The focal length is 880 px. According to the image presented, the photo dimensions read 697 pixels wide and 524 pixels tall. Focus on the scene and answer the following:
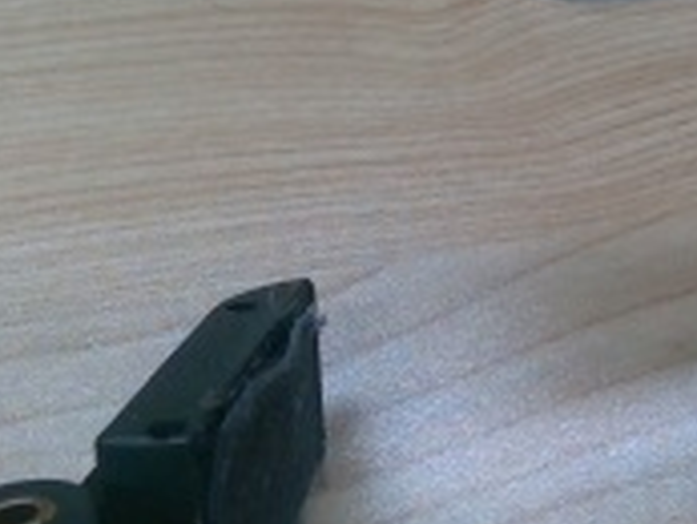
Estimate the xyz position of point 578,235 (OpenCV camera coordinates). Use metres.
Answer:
(0.032, -0.004, 0.120)

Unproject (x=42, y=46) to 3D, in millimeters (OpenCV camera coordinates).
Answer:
(-48, -35, 153)

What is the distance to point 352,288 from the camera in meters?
0.120

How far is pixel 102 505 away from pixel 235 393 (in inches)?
0.52

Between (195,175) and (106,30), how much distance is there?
0.117 feet

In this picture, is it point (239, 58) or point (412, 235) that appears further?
point (239, 58)

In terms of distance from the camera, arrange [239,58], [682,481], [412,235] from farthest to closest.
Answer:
[239,58] → [412,235] → [682,481]

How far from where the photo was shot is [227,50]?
0.483 ft

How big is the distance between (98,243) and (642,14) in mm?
93

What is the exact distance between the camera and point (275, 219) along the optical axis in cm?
12.8

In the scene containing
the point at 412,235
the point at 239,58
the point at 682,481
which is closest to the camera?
the point at 682,481

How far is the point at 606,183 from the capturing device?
12.4 centimetres

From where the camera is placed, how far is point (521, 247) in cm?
12.0

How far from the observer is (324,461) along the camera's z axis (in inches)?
4.25

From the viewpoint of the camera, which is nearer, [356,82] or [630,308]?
[630,308]

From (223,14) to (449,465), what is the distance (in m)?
0.087

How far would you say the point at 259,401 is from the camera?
0.253 ft

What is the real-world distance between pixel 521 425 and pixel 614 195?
0.125 feet

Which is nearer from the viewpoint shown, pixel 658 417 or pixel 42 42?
pixel 658 417

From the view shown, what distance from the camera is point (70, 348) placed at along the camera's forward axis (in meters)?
0.121

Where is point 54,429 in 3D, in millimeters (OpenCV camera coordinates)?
(-36, 21, 115)

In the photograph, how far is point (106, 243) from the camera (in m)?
0.130

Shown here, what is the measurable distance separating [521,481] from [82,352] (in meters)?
0.060
